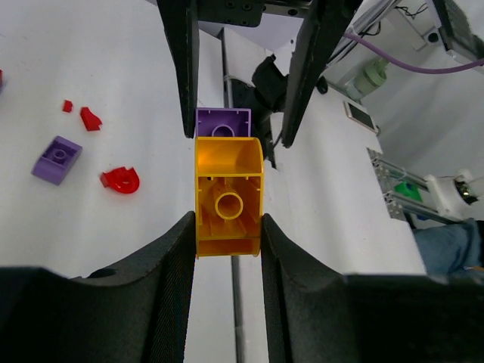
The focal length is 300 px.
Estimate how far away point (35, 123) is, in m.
0.384
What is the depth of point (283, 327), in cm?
6.8
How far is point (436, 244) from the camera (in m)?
0.909
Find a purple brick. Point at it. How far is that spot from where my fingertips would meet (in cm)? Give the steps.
Where the fingertips would meet: at (229, 218), depth ≈ 14.9 cm
Purple brick: at (59, 156), depth ≈ 37.5 cm
Forward = object depth − fingertip depth = 37.5 − 14.9 = 22.6 cm
Right of the fingertips ≈ -22.6 cm
Down from the fingertips ≈ -5.1 cm
Straight-line distance = √(forward² + right² + down²) = √(22.6² + (-22.6)² + (-5.1)²) = 32.4 cm
